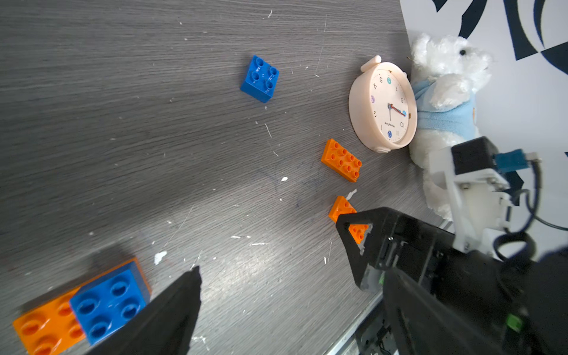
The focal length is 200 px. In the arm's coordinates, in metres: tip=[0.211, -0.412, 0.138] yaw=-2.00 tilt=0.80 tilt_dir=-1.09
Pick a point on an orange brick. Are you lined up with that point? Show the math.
Orange brick: at (338, 158)
Going straight down, the gripper lands at: (223, 241)
Gap right in the picture ≈ 0.146 m
Gap up in the picture ≈ 0.090 m
Picture right, in the arm's axes = (cos(yaw), sin(yaw)) = (cos(-2.00), sin(-2.00)) = (-0.416, -0.909)
Picture up, in the arm's axes = (-sin(yaw), cos(yaw)) = (0.909, -0.416)
Move = gap right × picture right + gap up × picture up = 0.146 × (-0.416, -0.909) + 0.090 × (0.909, -0.416) = (0.021, -0.170) m
Goal = tip + move = (0.211, -0.412) + (0.021, -0.170) = (0.232, -0.582) m
Distance to move = √(0.021² + (-0.170)²) = 0.171 m
Lined up (within 0.02 m)? 0.171 ≥ 0.02, so no
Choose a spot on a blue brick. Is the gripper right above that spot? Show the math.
Blue brick: at (259, 84)
Going straight down, the gripper lands at: (223, 241)
Gap right in the picture ≈ 0.024 m
Gap up in the picture ≈ 0.149 m
Picture right, in the arm's axes = (cos(yaw), sin(yaw)) = (cos(-2.00), sin(-2.00)) = (-0.416, -0.909)
Picture up, in the arm's axes = (-sin(yaw), cos(yaw)) = (0.909, -0.416)
Move = gap right × picture right + gap up × picture up = 0.024 × (-0.416, -0.909) + 0.149 × (0.909, -0.416) = (0.125, -0.084) m
Goal = tip + move = (0.211, -0.412) + (0.125, -0.084) = (0.336, -0.496) m
Distance to move = √(0.125² + (-0.084)²) = 0.151 m
Lined up (within 0.02 m)? 0.151 ≥ 0.02, so no
